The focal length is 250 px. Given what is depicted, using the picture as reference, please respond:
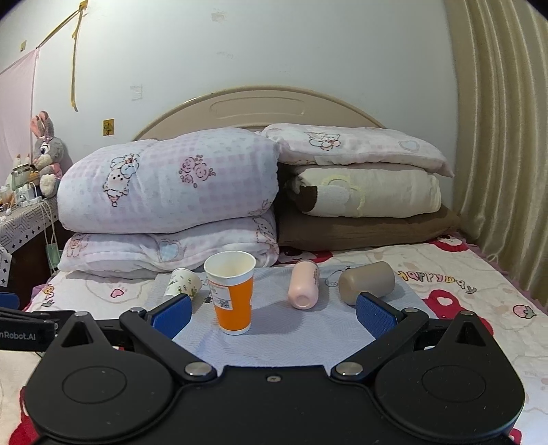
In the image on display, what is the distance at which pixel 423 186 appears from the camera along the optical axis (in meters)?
0.697

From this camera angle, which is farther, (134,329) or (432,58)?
(432,58)

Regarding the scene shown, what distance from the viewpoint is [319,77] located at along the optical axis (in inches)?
39.42

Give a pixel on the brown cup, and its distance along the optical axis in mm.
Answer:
[367,282], 473 mm

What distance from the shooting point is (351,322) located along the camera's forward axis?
1.484 ft

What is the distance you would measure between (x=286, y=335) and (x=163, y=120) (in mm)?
1029

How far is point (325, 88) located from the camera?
1.021 metres

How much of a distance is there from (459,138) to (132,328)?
1.573 meters

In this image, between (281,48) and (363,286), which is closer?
(363,286)

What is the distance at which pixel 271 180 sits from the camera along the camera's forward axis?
0.602 metres

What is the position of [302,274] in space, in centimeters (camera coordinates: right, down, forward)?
(6.3, 7.4, 52.2)

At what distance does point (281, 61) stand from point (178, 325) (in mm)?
1216

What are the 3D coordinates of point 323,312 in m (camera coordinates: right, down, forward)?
(0.101, 0.147, 0.486)

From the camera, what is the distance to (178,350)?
2.56 inches

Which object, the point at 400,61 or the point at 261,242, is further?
the point at 400,61

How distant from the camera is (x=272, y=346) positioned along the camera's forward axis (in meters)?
0.411

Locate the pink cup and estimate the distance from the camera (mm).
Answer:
[304, 285], 490 mm

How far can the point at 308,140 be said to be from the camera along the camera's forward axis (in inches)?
27.28

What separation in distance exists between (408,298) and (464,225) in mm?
936
